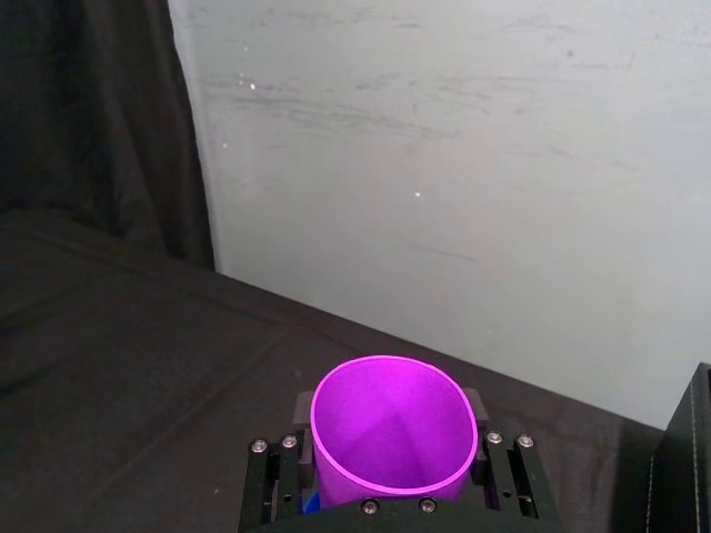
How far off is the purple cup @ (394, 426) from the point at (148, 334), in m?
0.335 metres.

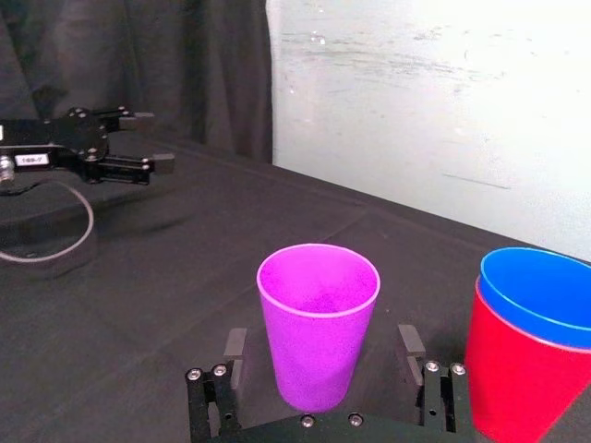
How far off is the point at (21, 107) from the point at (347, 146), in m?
0.628 metres.

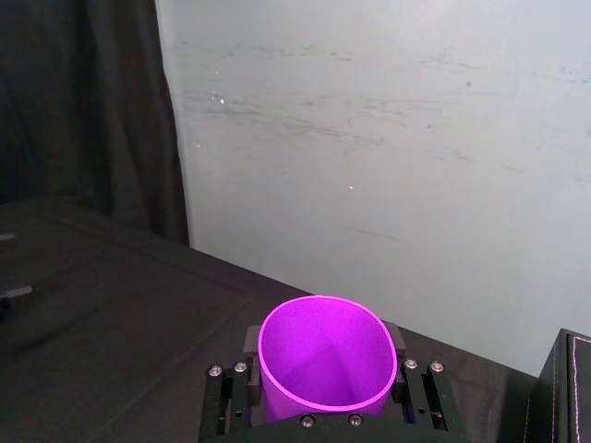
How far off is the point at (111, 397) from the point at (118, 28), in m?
0.728 metres.

